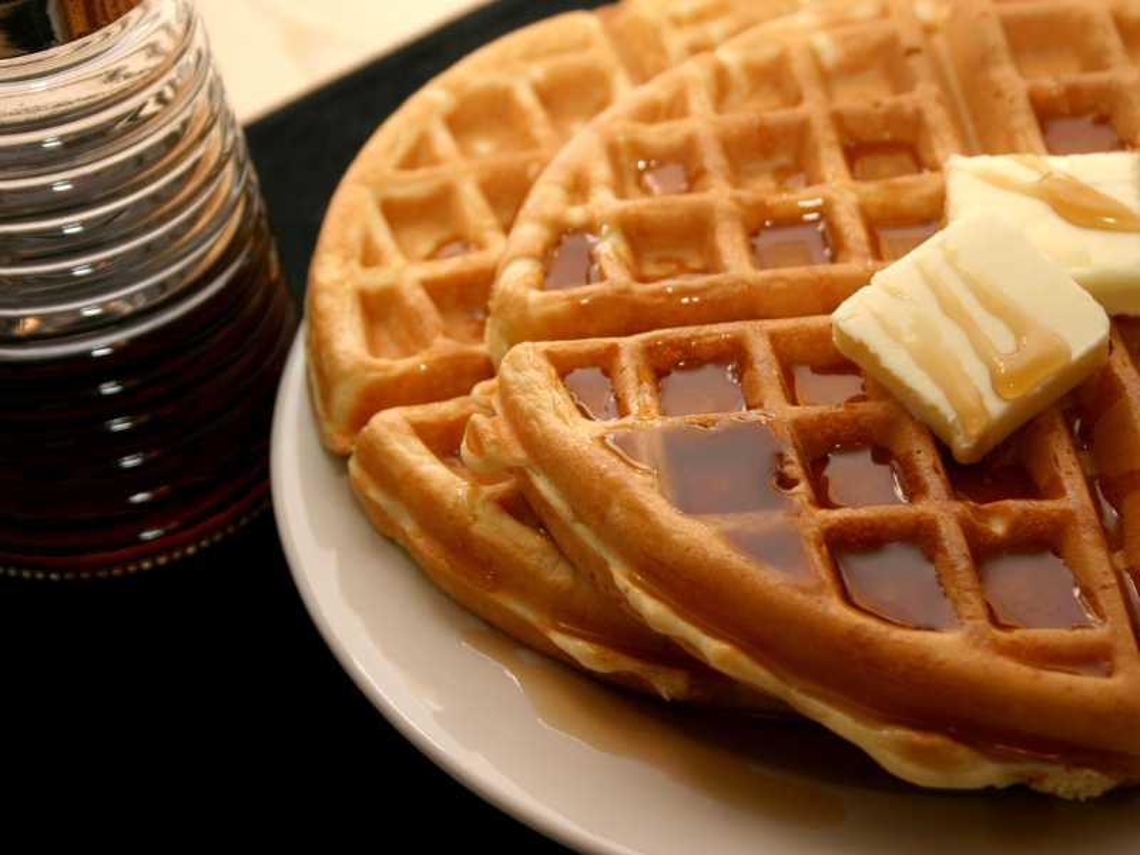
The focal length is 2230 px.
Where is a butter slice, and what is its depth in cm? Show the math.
Location: (946, 346)
Opposite edges: (832, 332), (1106, 332)
Size in pixels = 1106 - 832 = 274 px
Real size ≈ 4.3 cm
Distance = focal length × real size / size in pixels = 2230 × 4.3 / 274 = 35.0 cm
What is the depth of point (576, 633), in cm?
35.0
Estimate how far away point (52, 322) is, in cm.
39.8
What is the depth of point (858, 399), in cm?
36.0
